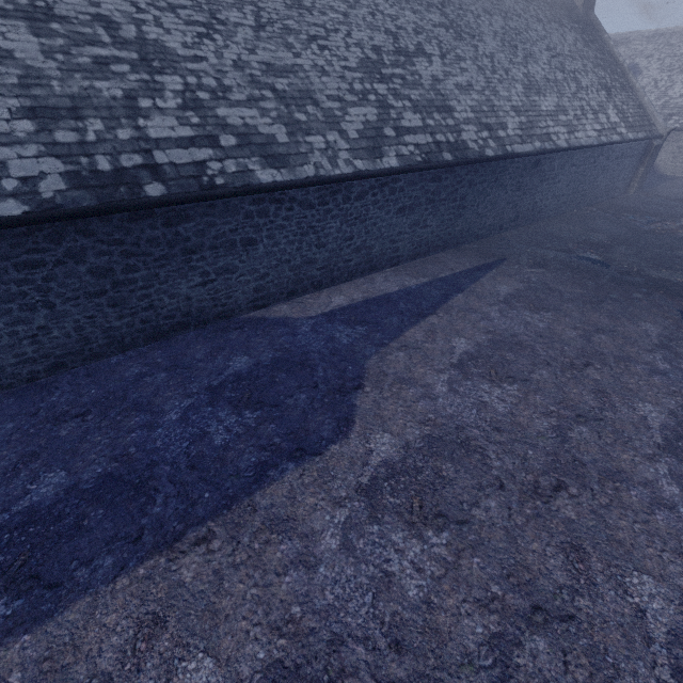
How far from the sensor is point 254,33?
8289 millimetres

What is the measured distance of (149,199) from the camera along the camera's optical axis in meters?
5.94

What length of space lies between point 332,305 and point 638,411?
6.45 meters

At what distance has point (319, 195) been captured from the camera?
26.6ft

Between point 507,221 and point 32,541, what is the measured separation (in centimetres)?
1578

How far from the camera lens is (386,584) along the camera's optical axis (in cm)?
375

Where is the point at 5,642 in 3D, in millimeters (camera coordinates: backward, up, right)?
(-3320, -2931, -3263)

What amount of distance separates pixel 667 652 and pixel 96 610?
5.69 m

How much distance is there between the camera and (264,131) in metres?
7.41

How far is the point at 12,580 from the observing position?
3.75m

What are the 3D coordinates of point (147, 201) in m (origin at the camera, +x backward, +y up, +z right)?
(-5.93, 2.44, -3.37)

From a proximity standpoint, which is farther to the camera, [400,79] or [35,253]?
[400,79]

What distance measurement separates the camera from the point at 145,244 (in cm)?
641

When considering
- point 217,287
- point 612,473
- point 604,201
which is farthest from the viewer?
point 604,201

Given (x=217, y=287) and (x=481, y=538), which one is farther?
(x=217, y=287)

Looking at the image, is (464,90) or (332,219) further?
(464,90)

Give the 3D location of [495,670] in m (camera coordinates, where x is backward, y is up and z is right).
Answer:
(-3.19, -3.07, 1.44)

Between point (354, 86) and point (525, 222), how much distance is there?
938 cm

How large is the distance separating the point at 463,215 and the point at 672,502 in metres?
9.70

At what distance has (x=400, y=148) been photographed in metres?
9.15

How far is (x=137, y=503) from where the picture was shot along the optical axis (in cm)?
447

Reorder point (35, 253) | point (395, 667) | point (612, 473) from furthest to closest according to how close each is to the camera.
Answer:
point (35, 253) → point (612, 473) → point (395, 667)

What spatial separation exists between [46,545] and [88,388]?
2903mm
